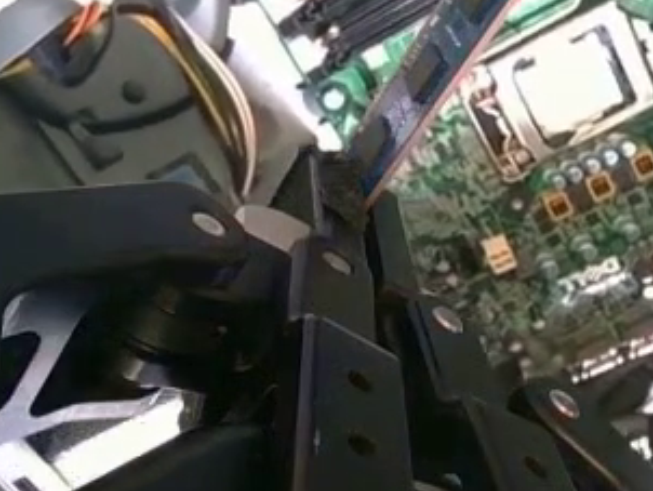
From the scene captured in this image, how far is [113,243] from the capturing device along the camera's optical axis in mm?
97

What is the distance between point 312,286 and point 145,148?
258 mm

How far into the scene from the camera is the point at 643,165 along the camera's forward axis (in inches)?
13.43

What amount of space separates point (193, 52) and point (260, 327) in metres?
0.236

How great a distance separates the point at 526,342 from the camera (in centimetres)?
38.7

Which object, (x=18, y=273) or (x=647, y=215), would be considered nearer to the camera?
(x=18, y=273)

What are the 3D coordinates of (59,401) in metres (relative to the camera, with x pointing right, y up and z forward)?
(-0.032, -0.019, 0.101)

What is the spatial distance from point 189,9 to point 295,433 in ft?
0.920

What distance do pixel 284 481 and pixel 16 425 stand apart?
37 mm

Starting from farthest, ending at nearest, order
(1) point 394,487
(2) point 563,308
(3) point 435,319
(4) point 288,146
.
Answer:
1. (2) point 563,308
2. (4) point 288,146
3. (3) point 435,319
4. (1) point 394,487

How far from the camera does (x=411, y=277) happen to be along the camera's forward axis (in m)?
0.135

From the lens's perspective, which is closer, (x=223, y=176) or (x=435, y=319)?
(x=435, y=319)

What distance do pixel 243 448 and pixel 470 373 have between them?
0.137 feet

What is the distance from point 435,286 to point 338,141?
0.252 feet

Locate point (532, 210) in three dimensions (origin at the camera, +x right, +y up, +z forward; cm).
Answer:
(8.6, 1.4, 35.7)

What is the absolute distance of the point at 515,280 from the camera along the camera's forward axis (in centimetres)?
37.2

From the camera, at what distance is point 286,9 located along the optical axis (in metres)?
0.303

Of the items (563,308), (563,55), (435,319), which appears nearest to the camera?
(435,319)

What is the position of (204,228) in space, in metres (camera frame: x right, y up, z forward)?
(-0.016, 0.002, 0.109)

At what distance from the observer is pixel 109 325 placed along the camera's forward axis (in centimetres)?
10.3

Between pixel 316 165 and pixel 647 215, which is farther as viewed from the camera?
pixel 647 215

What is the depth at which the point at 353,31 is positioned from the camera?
1.044 feet

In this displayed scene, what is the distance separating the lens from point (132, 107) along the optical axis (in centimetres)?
35.0
